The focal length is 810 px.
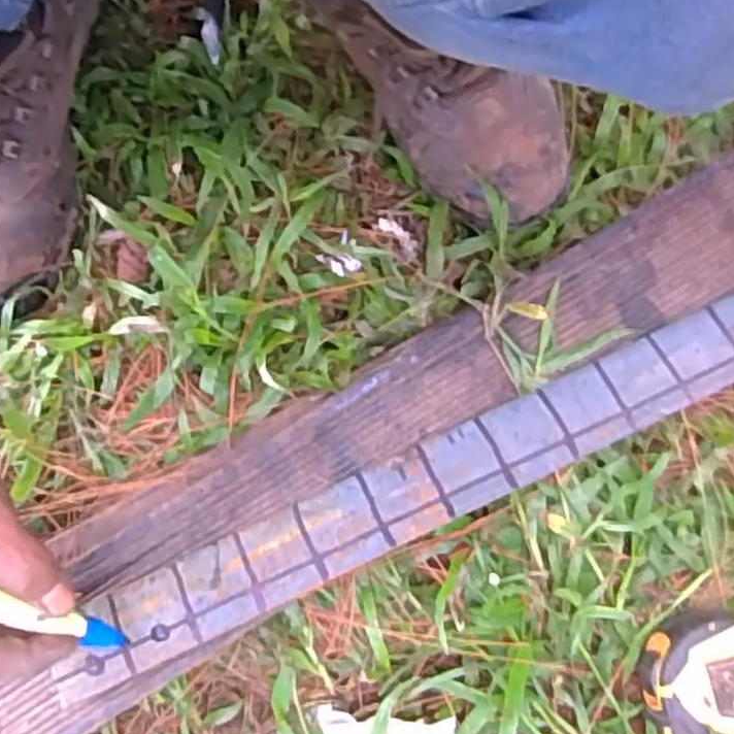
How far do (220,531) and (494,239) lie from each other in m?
0.252

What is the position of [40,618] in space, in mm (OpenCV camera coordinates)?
(-153, 118, 374)

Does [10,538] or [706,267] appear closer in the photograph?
[10,538]

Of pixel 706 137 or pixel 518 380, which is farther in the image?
pixel 706 137

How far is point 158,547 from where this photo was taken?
18.46 inches

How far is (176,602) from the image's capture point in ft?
1.490

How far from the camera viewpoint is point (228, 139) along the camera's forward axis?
55.5 centimetres

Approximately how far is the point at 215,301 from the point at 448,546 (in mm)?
213

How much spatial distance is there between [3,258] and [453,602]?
0.349 meters

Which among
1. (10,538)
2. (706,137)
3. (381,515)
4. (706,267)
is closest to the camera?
(10,538)

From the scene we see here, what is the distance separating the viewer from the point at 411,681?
46.9 centimetres

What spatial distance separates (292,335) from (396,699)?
234 millimetres

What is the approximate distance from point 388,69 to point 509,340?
184 mm

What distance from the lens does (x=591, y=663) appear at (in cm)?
49.3

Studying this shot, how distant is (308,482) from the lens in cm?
47.9

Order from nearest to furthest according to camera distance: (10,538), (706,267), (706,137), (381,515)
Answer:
(10,538), (381,515), (706,267), (706,137)

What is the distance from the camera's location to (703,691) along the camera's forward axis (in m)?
0.461

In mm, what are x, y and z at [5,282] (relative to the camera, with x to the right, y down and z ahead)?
(-229, -52, 521)

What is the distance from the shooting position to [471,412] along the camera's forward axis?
48.9 cm

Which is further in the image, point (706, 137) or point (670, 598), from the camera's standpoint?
point (706, 137)

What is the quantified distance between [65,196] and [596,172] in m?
0.361

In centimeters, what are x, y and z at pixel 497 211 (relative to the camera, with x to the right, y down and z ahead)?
(8.4, -9.8, 52.9)

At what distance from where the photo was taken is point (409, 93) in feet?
1.728
